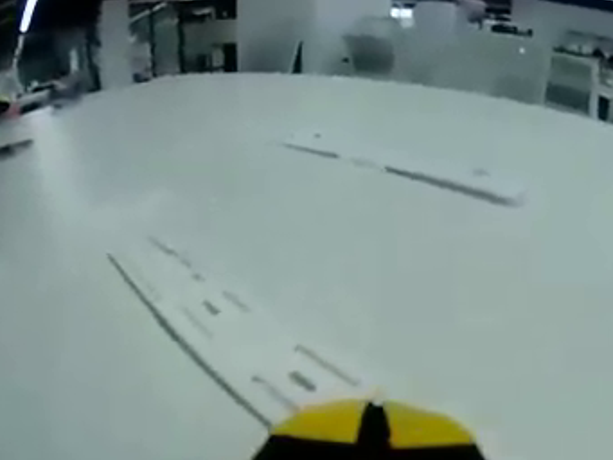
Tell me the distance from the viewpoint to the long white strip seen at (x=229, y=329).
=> 0.16 metres
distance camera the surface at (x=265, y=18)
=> 2.82 metres
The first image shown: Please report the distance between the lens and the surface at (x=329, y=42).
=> 2.65 metres
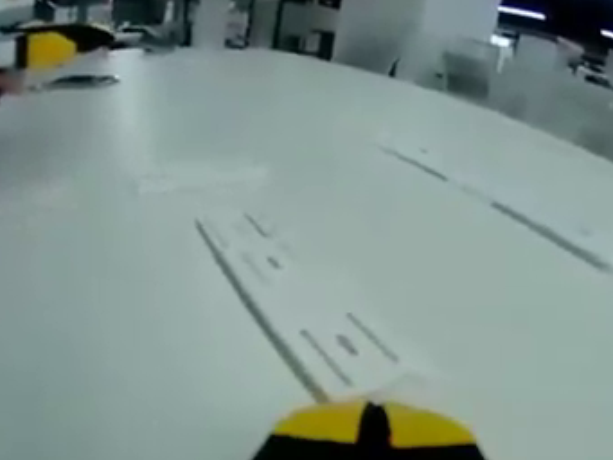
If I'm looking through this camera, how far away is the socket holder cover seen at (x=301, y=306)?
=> 0.17 metres
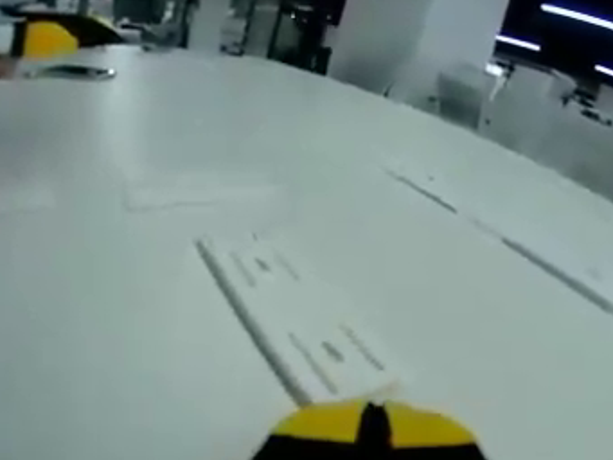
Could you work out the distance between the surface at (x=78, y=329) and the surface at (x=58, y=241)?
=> 0.07 metres
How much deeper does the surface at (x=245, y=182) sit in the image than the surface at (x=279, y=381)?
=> 0.15 metres
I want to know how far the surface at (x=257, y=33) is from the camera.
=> 5.22 metres
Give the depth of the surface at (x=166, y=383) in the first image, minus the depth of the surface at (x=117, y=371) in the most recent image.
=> 0.02 metres
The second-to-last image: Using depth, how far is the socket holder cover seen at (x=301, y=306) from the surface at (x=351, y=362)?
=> 0.04 metres
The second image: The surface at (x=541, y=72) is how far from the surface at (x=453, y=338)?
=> 1.01 metres
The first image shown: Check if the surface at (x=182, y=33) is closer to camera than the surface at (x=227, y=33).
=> no
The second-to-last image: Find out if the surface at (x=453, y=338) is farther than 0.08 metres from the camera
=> yes
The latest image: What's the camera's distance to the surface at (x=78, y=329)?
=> 0.12 metres
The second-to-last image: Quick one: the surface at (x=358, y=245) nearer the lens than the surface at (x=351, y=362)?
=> no
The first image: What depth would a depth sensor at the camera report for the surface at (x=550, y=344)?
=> 0.14 metres
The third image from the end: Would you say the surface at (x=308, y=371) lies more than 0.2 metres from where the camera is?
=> no
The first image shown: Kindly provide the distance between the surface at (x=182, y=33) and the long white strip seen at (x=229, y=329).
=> 6.06 metres
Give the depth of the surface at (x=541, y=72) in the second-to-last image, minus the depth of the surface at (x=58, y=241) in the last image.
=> 0.66 metres
